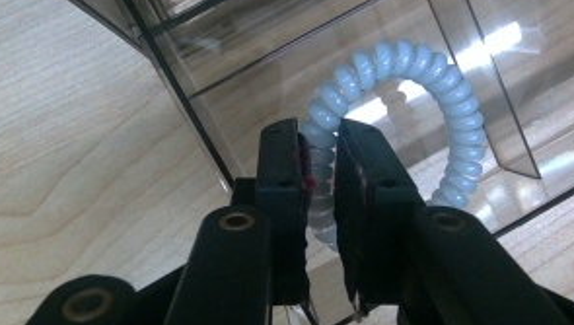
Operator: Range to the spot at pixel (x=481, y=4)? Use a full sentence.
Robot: The range from the camera to the spot at pixel (x=481, y=4) is 156 millimetres.
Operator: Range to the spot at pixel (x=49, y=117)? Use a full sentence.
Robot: The range from the camera to the spot at pixel (x=49, y=117) is 148 millimetres.
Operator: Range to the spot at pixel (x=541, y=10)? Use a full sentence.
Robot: The range from the camera to the spot at pixel (x=541, y=10) is 158 millimetres.
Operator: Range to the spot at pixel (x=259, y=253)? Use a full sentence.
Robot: The range from the camera to the spot at pixel (x=259, y=253) is 65 millimetres.
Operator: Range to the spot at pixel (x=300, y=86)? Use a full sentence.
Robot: The range from the camera to the spot at pixel (x=300, y=86) is 153 millimetres.
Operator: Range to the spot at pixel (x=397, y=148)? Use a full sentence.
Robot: The range from the camera to the spot at pixel (x=397, y=148) is 158 millimetres.
